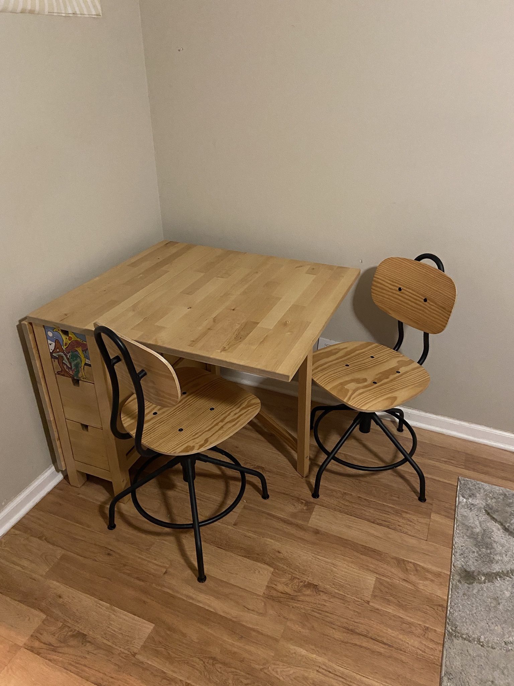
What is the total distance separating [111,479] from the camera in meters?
2.04

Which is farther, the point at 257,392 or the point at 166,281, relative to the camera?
the point at 257,392

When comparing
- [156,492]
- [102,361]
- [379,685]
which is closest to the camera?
[379,685]

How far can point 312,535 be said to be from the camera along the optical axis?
1915mm

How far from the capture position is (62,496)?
211cm

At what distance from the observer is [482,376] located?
2.25 meters

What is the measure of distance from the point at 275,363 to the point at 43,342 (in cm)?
87

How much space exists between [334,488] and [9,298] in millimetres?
1441

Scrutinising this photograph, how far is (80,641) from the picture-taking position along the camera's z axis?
1589mm

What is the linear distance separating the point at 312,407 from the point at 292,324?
0.90m

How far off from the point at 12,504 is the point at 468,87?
2.28m

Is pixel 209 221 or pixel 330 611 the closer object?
pixel 330 611

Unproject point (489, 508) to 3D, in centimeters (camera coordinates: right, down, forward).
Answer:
(91, 65, 203)

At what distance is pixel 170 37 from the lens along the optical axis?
2.19m

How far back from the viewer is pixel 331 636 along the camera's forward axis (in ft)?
5.23

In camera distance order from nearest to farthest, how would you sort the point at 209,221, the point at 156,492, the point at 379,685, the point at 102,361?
the point at 379,685 < the point at 102,361 < the point at 156,492 < the point at 209,221

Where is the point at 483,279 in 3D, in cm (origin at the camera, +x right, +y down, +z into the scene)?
(92, -26, 209)

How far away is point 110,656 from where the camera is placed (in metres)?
1.55

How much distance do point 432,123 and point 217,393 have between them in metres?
1.29

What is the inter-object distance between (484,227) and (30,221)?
1.70 metres

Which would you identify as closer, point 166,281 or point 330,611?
point 330,611

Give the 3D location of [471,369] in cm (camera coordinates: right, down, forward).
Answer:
(94, 12, 226)

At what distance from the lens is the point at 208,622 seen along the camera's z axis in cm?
164
